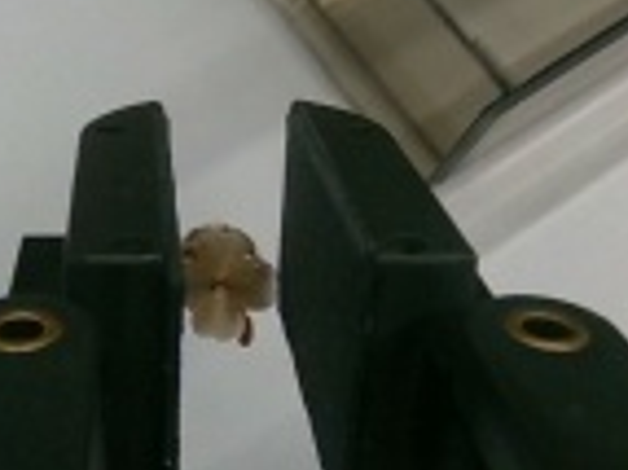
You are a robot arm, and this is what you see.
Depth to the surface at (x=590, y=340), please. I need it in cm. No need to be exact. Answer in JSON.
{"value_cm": 8}

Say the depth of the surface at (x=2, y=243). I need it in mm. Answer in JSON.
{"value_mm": 158}

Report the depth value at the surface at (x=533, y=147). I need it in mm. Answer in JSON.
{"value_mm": 184}

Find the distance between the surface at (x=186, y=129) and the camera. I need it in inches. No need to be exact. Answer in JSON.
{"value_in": 7}

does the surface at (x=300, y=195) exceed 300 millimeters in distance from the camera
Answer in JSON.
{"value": false}

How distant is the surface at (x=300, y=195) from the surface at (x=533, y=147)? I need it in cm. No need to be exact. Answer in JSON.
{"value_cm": 9}

